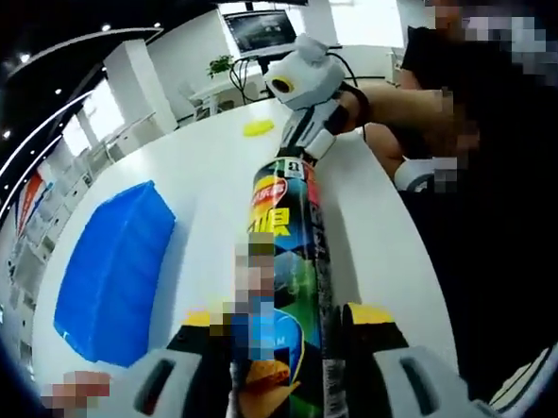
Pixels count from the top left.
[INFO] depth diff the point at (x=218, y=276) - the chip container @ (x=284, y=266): 0.086 m
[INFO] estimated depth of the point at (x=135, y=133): 2.425 m
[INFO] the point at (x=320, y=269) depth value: 0.108 m
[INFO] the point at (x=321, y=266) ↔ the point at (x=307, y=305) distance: 0.029 m
